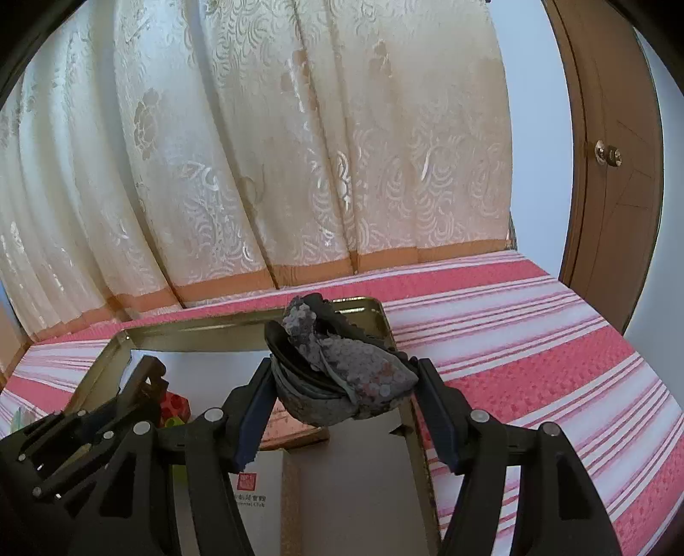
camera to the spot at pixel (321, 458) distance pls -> Approximately 14.1 cm.
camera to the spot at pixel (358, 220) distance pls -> Approximately 30.8 cm.
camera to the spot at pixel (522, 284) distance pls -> Approximately 28.5 cm.
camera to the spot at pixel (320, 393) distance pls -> Approximately 9.4 cm.
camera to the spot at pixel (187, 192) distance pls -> Approximately 25.8 cm.
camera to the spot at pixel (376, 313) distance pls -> Approximately 20.7 cm.
